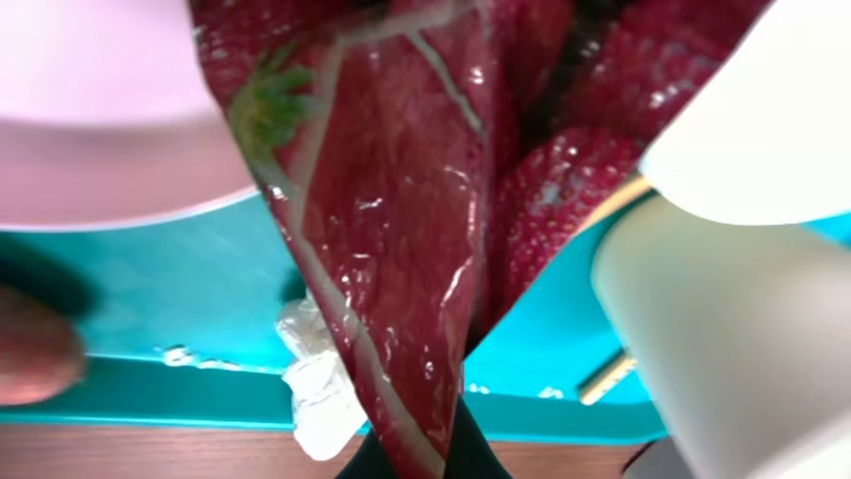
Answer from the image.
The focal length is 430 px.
<question>The pale round plate at pixel <120, 155> is the target. How far do I shift sideways and vertically to align?
[a] 7 centimeters right, 5 centimeters down
[b] 7 centimeters left, 5 centimeters up
[c] 7 centimeters left, 5 centimeters down
[d] 7 centimeters right, 5 centimeters up</question>
<answer>b</answer>
<question>Please estimate how far the pale round plate at pixel <120, 155> lies ahead of the gripper tips along its pointing axis. (Unit: centimetres) Round it.</question>
<answer>2 centimeters</answer>
